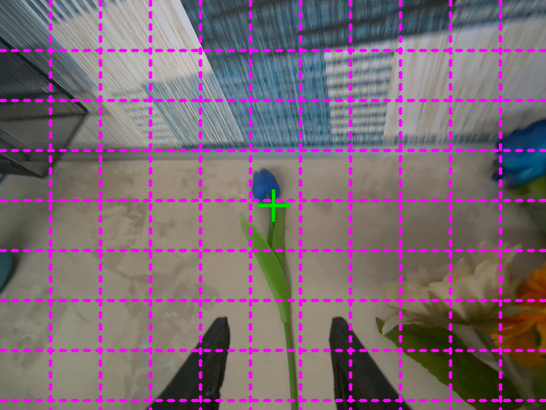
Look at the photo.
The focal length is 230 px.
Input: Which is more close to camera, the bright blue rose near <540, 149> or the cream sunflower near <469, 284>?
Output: the cream sunflower
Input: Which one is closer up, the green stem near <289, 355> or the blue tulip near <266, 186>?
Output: the green stem
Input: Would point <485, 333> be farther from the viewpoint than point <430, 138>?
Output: no
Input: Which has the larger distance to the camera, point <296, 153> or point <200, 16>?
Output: point <296, 153>
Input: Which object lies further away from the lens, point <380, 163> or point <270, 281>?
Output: point <380, 163>
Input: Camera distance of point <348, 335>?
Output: ~8.0cm
